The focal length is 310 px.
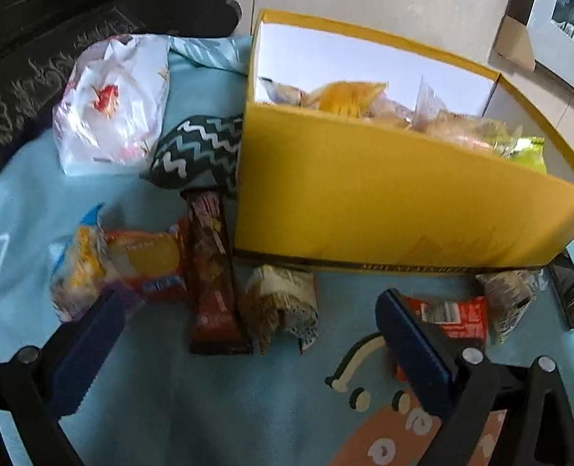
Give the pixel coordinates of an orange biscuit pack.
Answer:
[145,258]

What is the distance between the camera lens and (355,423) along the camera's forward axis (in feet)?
0.51

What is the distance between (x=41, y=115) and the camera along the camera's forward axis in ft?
0.64

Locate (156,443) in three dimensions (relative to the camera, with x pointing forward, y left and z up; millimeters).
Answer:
(128, 66, -118)

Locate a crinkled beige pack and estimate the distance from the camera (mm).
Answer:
(279, 304), 150 mm

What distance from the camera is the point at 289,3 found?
0.41 metres

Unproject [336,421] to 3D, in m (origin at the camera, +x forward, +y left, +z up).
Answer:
(0.156, -0.032, -0.111)

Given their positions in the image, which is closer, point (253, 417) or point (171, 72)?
point (253, 417)

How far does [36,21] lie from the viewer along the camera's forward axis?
0.18 meters

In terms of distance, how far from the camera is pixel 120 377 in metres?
0.14

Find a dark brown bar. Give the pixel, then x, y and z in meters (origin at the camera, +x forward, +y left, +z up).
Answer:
(213, 275), at (0.185, 0.045, -0.027)

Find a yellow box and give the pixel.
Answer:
(390, 206)

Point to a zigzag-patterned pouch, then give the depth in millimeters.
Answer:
(200,151), 264 millimeters

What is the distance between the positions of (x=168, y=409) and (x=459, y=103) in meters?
0.44

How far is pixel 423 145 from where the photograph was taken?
0.426ft

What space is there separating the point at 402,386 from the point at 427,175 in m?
0.13

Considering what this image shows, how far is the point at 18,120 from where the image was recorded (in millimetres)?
171

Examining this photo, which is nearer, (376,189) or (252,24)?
(376,189)

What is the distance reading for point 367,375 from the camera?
176 mm

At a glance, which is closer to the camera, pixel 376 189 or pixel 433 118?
pixel 376 189

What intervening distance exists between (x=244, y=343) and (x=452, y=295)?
16.9 cm

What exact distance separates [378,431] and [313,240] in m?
0.13

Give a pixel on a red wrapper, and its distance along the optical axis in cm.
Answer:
[449,314], 18.7 cm
